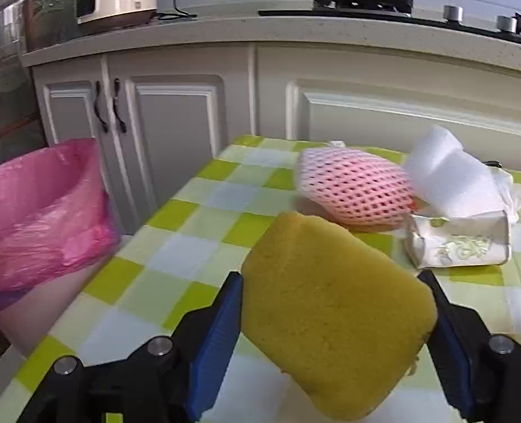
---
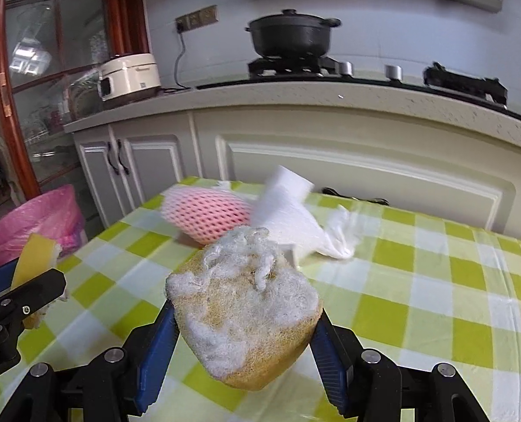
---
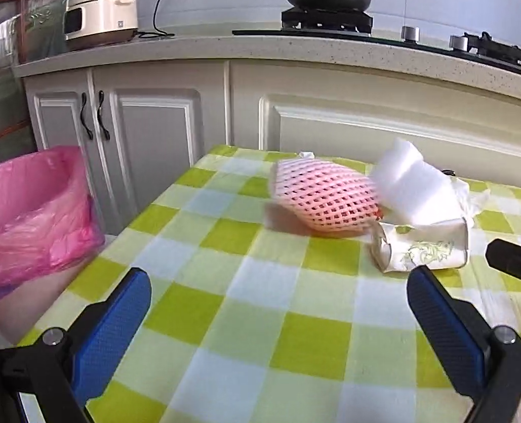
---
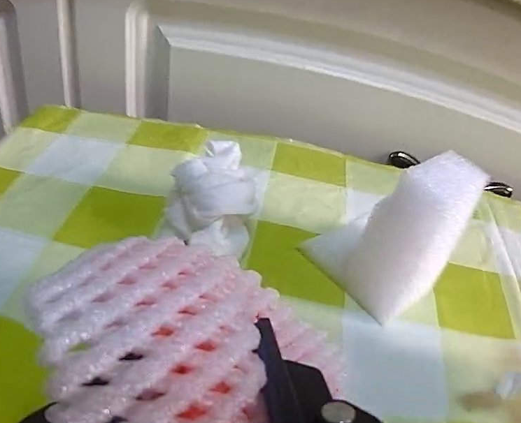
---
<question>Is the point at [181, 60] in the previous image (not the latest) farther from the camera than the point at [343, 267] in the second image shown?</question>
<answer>yes</answer>
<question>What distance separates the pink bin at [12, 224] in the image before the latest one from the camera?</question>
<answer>0.225 metres</answer>
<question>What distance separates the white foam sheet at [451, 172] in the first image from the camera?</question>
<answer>0.293 metres</answer>
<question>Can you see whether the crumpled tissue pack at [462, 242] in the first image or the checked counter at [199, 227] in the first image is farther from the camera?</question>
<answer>the checked counter</answer>
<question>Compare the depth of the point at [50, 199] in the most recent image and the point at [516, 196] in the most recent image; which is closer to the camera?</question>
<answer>the point at [50, 199] in the most recent image</answer>
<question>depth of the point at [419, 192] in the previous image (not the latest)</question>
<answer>0.288 metres</answer>
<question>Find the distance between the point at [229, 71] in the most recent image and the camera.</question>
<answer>0.351 metres</answer>
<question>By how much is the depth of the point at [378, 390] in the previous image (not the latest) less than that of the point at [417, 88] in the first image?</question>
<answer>0.273 metres</answer>
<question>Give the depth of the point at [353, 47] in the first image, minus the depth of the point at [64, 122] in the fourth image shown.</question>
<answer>0.138 metres</answer>
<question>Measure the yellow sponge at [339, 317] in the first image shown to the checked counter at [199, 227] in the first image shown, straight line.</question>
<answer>0.291 metres</answer>
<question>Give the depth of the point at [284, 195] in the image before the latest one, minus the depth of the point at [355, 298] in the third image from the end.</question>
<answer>0.049 metres</answer>
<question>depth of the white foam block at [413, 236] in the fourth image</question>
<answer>0.182 metres</answer>
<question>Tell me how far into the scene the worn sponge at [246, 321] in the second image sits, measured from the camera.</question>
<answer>0.093 metres</answer>
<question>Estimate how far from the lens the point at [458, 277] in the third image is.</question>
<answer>0.274 metres</answer>
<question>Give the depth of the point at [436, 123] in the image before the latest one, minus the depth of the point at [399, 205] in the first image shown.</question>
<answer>0.132 metres</answer>
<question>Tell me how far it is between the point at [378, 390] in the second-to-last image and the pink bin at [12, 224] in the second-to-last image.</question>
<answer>0.337 metres</answer>
